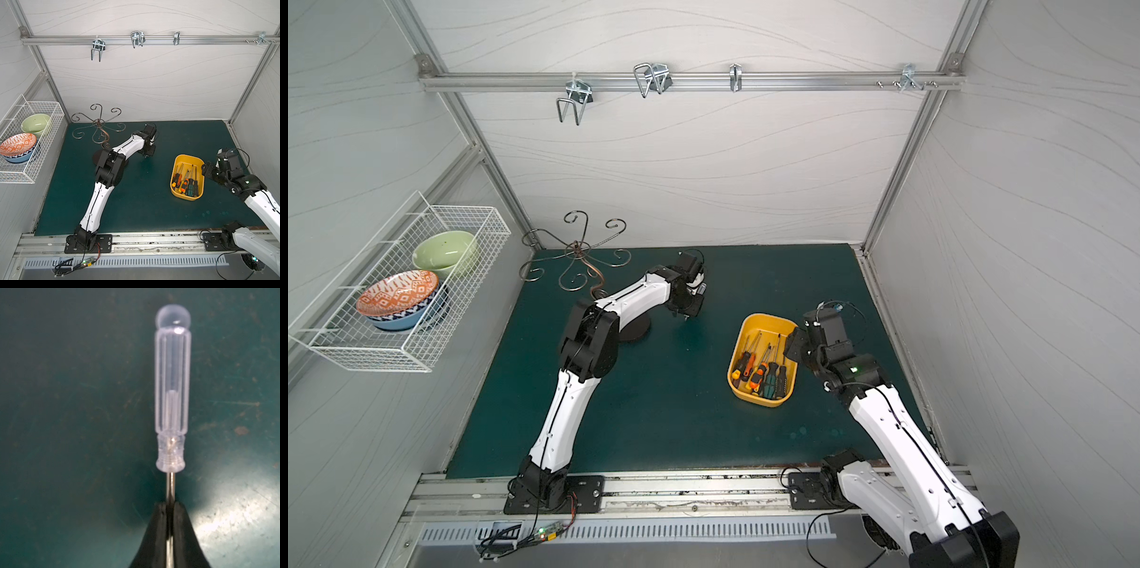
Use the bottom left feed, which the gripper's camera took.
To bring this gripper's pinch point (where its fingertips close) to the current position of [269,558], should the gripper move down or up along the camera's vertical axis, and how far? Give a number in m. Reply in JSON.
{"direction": "down", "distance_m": 0.030}

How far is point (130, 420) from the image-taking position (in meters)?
0.097

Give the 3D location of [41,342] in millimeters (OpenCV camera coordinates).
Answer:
(-55, -47, 103)

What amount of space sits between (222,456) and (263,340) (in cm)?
6.6

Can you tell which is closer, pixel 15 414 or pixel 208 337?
pixel 208 337

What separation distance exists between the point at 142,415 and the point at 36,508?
8.8cm

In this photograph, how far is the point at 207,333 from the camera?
0.269 ft

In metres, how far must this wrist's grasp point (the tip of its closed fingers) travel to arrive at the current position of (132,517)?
0.025

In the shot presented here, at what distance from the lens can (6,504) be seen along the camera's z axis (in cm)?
12.0

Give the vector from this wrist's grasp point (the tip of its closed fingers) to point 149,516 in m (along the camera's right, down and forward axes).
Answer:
(-0.012, 0.004, 0.006)

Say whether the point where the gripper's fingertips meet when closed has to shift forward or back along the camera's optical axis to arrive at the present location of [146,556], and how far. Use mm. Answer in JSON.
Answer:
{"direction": "back", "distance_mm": 33}

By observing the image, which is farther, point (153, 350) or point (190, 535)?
point (153, 350)

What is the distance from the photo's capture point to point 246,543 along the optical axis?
0.090 metres

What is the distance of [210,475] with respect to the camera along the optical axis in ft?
0.296

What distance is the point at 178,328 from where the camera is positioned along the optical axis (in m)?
0.080

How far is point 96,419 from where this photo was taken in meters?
0.101

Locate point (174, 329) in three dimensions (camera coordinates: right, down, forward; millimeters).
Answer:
(19, -49, 80)

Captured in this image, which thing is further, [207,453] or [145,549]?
[207,453]

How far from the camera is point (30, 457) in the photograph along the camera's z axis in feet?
0.371

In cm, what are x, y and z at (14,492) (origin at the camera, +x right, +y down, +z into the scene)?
(-7.7, 3.8, 11.8)

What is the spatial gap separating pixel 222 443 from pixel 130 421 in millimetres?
57

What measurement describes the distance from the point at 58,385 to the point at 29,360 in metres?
0.021

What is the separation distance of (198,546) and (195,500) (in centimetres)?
3.4

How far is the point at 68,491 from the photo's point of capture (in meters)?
0.110
